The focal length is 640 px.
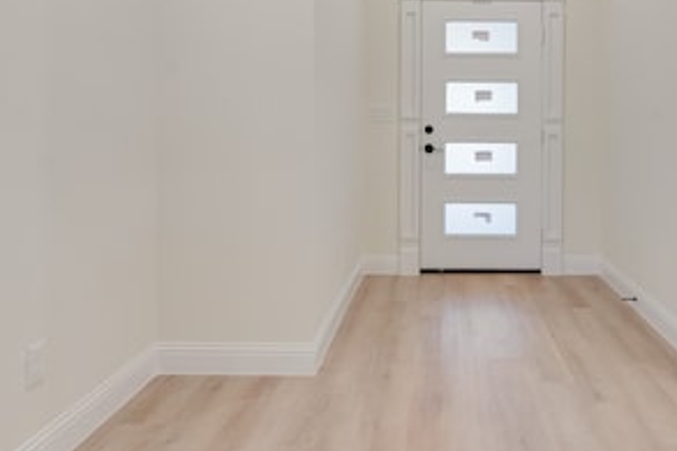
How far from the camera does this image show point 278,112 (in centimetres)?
301

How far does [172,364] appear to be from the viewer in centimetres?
327

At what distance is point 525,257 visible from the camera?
4761 millimetres

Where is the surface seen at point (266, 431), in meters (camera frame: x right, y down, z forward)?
(-0.24, 0.75, 2.64)

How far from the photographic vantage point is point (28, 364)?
2.33m

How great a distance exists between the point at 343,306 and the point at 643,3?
253 cm

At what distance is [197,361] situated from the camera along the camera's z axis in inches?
128

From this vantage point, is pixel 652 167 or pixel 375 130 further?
pixel 375 130

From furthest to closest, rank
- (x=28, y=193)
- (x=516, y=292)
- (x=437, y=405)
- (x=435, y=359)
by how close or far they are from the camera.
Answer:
(x=516, y=292)
(x=435, y=359)
(x=437, y=405)
(x=28, y=193)

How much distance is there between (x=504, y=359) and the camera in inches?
125

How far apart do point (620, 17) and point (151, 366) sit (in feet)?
11.1

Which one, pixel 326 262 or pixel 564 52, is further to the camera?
pixel 564 52

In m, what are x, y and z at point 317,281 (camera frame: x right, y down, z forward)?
(-0.07, 0.25, 3.22)

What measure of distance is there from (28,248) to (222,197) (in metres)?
0.97

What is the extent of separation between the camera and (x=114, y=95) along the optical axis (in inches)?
107

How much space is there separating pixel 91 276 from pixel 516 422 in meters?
1.71

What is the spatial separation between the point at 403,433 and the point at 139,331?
128 centimetres

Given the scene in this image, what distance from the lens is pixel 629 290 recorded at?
400cm

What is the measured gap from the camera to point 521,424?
2.53 meters

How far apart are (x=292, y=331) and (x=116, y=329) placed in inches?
29.0

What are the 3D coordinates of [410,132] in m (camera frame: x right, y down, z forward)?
(0.55, -0.70, 4.73)

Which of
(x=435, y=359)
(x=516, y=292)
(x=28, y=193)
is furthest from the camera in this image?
(x=516, y=292)

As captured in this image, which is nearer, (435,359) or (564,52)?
(435,359)
